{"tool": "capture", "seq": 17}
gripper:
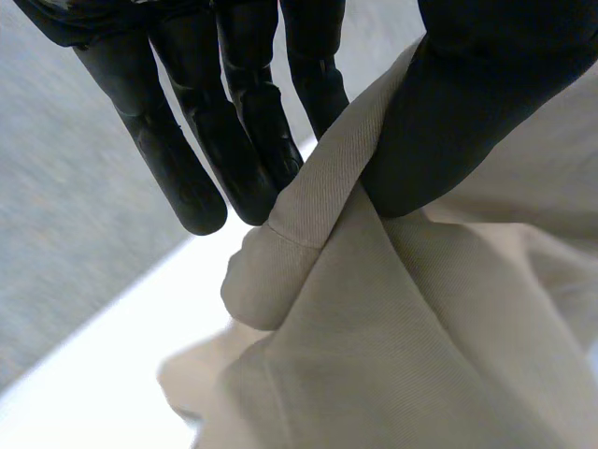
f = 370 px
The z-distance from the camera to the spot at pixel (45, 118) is five hundred thirty-two millimetres.
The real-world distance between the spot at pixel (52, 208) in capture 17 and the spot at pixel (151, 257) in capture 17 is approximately one hundred sixty-eight millimetres.
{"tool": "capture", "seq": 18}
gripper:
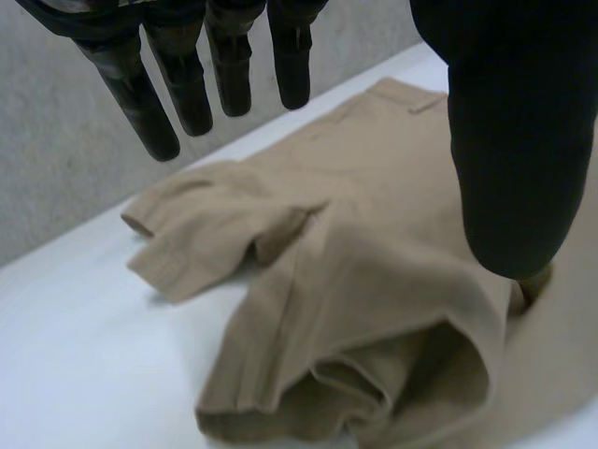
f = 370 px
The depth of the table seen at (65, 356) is four hundred twenty millimetres.
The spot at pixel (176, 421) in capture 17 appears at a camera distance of four hundred one millimetres.
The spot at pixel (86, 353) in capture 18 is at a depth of four hundred fifteen millimetres.
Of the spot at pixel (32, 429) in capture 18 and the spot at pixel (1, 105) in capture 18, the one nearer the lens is the spot at pixel (32, 429) in capture 18.
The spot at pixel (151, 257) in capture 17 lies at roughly six hundred forty-seven millimetres from the camera.
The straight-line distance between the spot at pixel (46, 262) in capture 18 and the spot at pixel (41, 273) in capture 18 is twenty-nine millimetres.
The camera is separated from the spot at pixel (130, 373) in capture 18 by three hundred seventy-seven millimetres.
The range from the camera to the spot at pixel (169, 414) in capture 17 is four hundred eleven millimetres.
